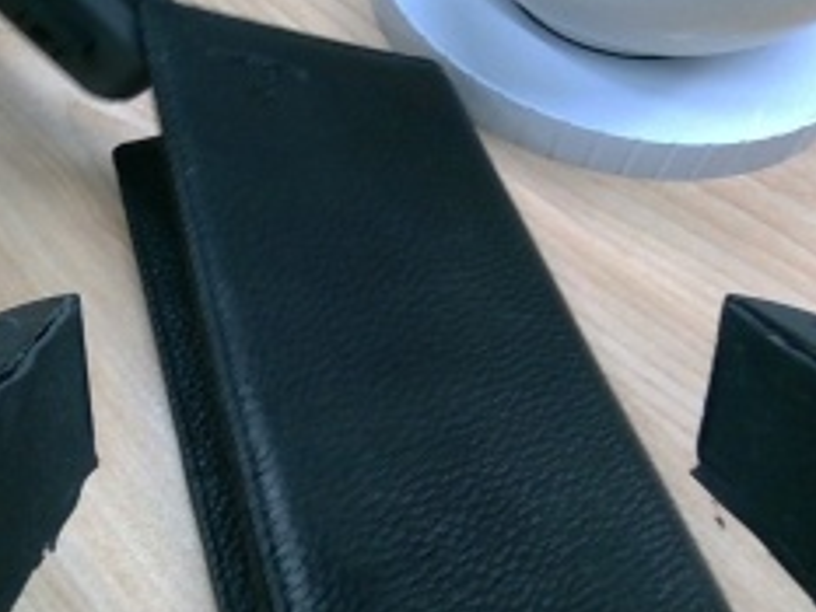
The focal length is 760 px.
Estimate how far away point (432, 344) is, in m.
0.15
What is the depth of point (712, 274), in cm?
20.4
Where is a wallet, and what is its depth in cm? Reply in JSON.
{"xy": [453, 554], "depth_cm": 13.1}
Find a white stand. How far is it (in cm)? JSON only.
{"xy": [716, 117], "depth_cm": 21.5}
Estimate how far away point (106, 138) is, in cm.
21.8
